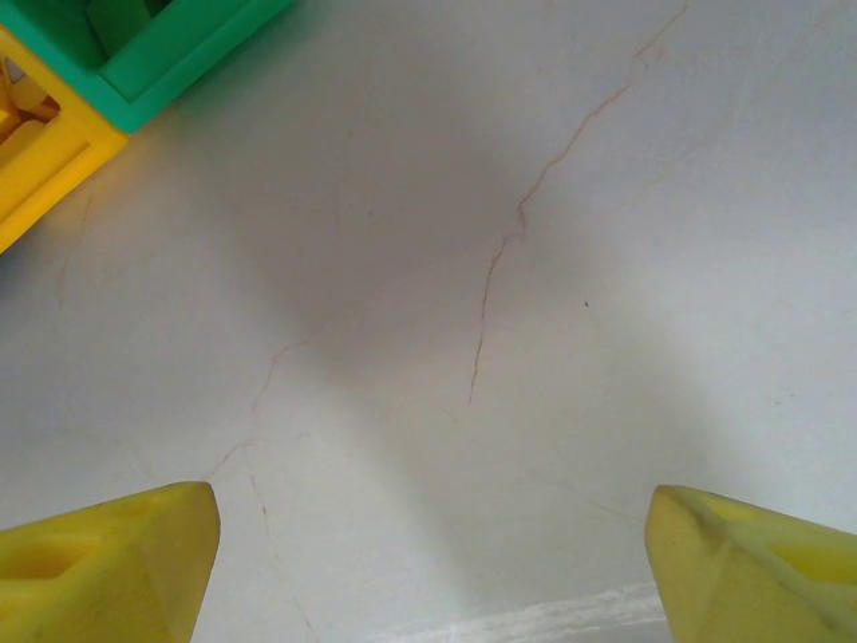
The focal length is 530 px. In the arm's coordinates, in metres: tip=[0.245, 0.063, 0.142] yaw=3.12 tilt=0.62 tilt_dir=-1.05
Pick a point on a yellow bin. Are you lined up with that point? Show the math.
Yellow bin: pixel (48, 157)
Going straight down, the gripper lands at: (542, 419)
Offset right in the picture ≈ -0.246 m
Offset up in the picture ≈ 0.128 m
Picture right, in the arm's axes = (cos(yaw), sin(yaw)) = (cos(3.12), sin(3.12)) = (-1.000, 0.022)
Picture up, in the arm's axes = (-sin(yaw), cos(yaw)) = (-0.022, -1.000)
Move = offset right × picture right + offset up × picture up = -0.246 × (-1.000, 0.022) + 0.128 × (-0.022, -1.000) = (0.243, -0.133) m
New position = tip + move = (0.245, 0.063) + (0.243, -0.133) = (0.488, -0.070) m
Distance to move = √(0.243² + (-0.133)²) = 0.277 m
Lined up (within 0.02 m)? 0.277 ≥ 0.02, so no
